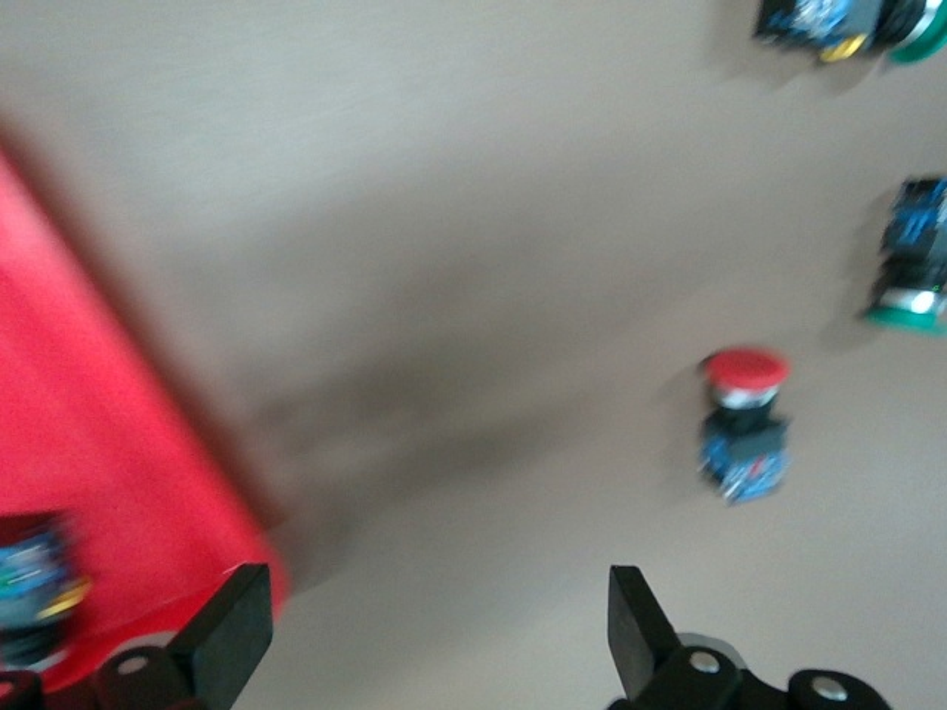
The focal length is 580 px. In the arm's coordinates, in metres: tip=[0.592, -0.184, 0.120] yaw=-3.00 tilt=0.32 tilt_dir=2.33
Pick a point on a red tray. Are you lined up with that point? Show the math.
Red tray: pixel (99, 447)
Going straight down, the gripper lands at: (406, 399)
Gap right in the image ≈ -0.141 m
Gap up in the image ≈ -0.008 m
Image right, in the arm's axes = (cos(yaw), sin(yaw)) = (cos(-3.00), sin(-3.00)) = (-0.990, -0.141)
Image up, in the arm's axes = (-sin(yaw), cos(yaw)) = (0.141, -0.990)
Move = gap right · image right + gap up · image up = -0.141 · (-0.990, -0.141) + (-0.008) · (0.141, -0.990) = (0.138, 0.028) m
New position = tip + move = (0.592, -0.184) + (0.138, 0.028) = (0.730, -0.156) m
Length of the move = √(0.138² + 0.028²) = 0.141 m
Lined up (within 0.02 m)? 0.141 ≥ 0.02, so no
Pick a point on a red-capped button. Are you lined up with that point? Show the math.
Red-capped button: pixel (737, 369)
Going straight down, the gripper lands at: (406, 399)
Gap right in the image ≈ 0.172 m
Gap up in the image ≈ 0.007 m
Image right, in the arm's axes = (cos(yaw), sin(yaw)) = (cos(-3.00), sin(-3.00)) = (-0.990, -0.141)
Image up, in the arm's axes = (-sin(yaw), cos(yaw)) = (0.141, -0.990)
Move = gap right · image right + gap up · image up = 0.172 · (-0.990, -0.141) + 0.007 · (0.141, -0.990) = (-0.169, -0.031) m
New position = tip + move = (0.592, -0.184) + (-0.169, -0.031) = (0.423, -0.215) m
Length of the move = √((-0.169)² + (-0.031)²) = 0.172 m
Lined up (within 0.02 m)? 0.172 ≥ 0.02, so no
